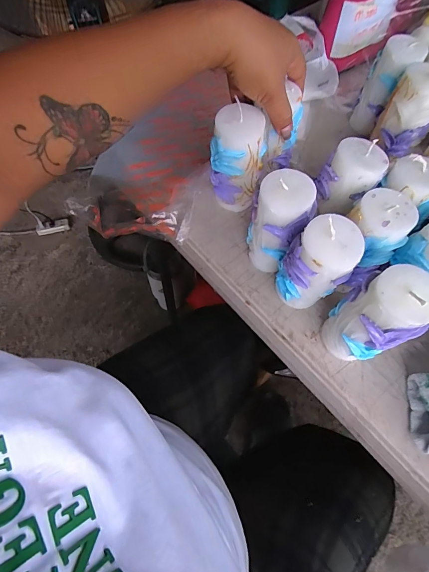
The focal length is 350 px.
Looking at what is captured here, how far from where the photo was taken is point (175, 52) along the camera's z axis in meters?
0.27

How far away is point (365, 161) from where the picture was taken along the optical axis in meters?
0.30

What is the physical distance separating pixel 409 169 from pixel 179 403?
0.36 metres

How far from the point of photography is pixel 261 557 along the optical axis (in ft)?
1.18

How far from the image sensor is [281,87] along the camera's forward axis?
0.29 metres

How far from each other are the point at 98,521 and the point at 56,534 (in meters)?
0.02

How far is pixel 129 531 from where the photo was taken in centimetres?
18.4

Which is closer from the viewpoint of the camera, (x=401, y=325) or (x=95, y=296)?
(x=401, y=325)

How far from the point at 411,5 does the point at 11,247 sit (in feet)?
4.24

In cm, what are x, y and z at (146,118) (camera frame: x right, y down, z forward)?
(-9.0, -22.2, 45.9)

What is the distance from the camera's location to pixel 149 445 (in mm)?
230

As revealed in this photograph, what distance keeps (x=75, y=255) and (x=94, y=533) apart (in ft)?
3.92

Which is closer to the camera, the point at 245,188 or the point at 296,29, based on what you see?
the point at 245,188

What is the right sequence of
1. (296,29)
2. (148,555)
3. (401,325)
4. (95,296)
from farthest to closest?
(95,296) > (296,29) > (401,325) > (148,555)

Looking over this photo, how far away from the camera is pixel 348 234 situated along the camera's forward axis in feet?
0.86

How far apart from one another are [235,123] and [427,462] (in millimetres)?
341

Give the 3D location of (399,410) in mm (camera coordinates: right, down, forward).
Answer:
(166, 112, 311)

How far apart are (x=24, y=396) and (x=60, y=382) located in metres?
0.03

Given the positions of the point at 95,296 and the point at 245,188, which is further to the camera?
the point at 95,296

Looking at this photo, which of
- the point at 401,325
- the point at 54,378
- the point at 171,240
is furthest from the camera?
the point at 171,240

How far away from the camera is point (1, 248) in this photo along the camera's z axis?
1244 mm

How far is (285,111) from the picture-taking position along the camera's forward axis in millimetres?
315

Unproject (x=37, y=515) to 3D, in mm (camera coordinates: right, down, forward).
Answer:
(-82, 107, 161)
